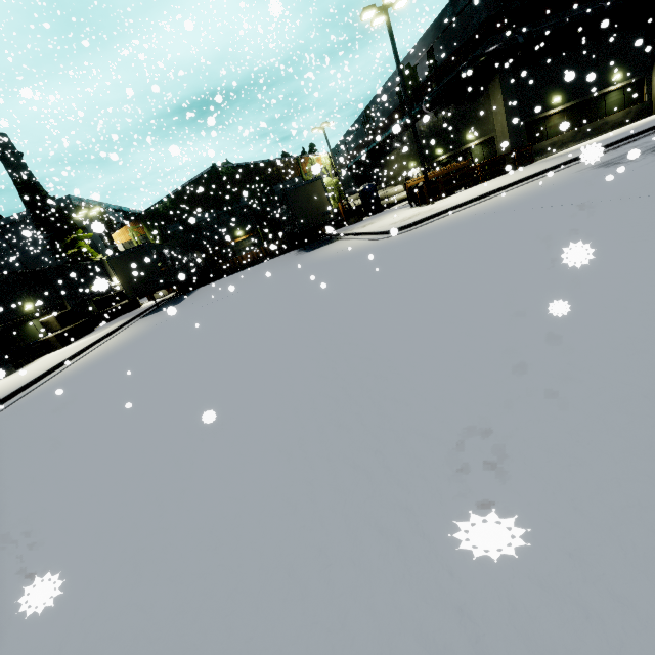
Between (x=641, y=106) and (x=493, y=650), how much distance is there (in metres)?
33.3

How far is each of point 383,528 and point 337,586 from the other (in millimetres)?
438

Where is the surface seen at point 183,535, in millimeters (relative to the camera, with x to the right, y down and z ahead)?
(-1203, 1743, 2740)

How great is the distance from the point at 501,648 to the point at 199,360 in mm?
7103

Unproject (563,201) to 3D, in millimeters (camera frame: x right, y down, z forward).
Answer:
(6567, -3519, 9117)

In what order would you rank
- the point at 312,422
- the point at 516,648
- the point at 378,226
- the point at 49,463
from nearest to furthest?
the point at 516,648 < the point at 312,422 < the point at 49,463 < the point at 378,226

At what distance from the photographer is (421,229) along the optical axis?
1365 cm

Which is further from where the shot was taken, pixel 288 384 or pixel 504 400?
pixel 288 384

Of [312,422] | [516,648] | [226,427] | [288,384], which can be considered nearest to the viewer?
[516,648]

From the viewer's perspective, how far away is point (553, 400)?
2648 mm

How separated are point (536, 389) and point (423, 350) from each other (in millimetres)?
1494

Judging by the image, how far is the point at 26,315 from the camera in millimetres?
19203

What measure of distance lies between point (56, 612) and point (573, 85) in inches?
1221

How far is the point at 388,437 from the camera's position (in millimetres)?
2951

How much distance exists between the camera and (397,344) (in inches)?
181

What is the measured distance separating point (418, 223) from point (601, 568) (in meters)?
14.7

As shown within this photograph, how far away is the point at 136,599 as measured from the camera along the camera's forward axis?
235 cm

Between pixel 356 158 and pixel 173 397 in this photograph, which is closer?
pixel 173 397

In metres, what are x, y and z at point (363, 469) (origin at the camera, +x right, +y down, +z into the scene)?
(0.30, 1.17, 2.71)

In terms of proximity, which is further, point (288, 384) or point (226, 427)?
point (288, 384)

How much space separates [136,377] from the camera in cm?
816

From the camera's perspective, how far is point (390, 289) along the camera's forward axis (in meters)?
7.25

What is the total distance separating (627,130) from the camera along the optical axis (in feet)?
58.9
